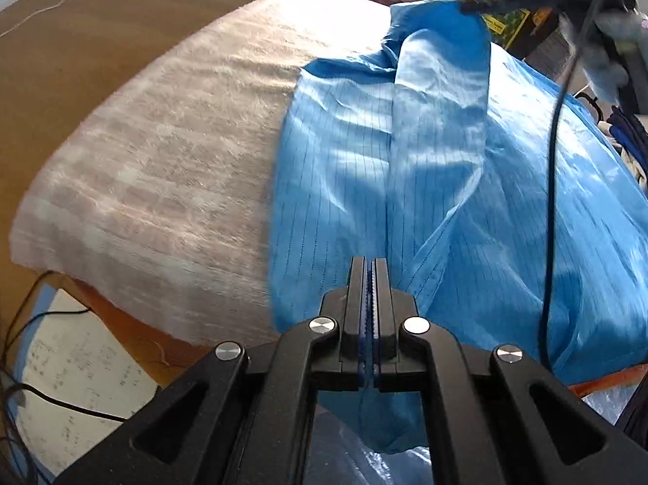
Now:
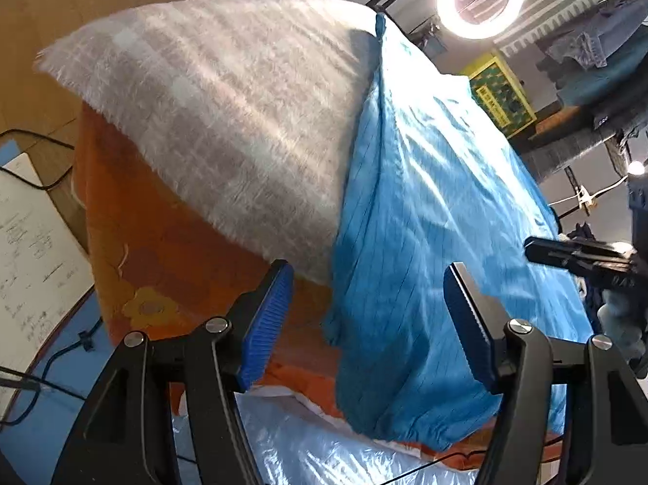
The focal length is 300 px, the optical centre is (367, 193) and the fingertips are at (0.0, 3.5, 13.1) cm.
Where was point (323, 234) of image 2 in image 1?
[260, 316]
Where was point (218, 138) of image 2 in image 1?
[134, 269]
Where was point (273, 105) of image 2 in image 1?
[176, 196]
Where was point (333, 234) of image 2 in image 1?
[270, 313]
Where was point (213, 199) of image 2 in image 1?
[161, 317]
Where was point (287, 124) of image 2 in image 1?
[193, 210]
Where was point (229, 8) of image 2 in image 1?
[120, 104]
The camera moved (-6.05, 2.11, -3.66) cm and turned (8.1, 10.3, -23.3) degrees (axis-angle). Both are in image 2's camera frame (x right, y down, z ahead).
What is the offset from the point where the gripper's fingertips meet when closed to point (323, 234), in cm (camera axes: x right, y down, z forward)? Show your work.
In image 1: (260, 316)
Lens distortion: too large to triangulate
Estimated depth ≈ 12.7 cm
Right of the camera = (x − centre x) × depth ÷ focal length = (323 − 367) × 12.7 ÷ 300 = -1.9 cm
Down from the camera = (y − centre y) × depth ÷ focal length = (234 − 193) × 12.7 ÷ 300 = 1.7 cm
From the fingertips = (right, down, depth) − fingertips = (-1.9, 1.7, 12.7) − (0.0, 3.5, 13.1) = (-1.9, -1.8, -0.4) cm
Would closing now pinch that exact spot? maybe
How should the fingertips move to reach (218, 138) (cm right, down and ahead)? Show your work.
In image 1: (134, 269)
Lens distortion: too large to triangulate
Estimated depth ≈ 11.1 cm
Right of the camera ≈ -6.1 cm
Down from the camera ≈ -2.2 cm
From the fingertips = (right, down, depth) − fingertips = (-6.1, -2.2, 11.1) − (0.0, 3.5, 13.1) = (-6.1, -5.7, -2.0) cm
Would closing now pinch that exact spot? no
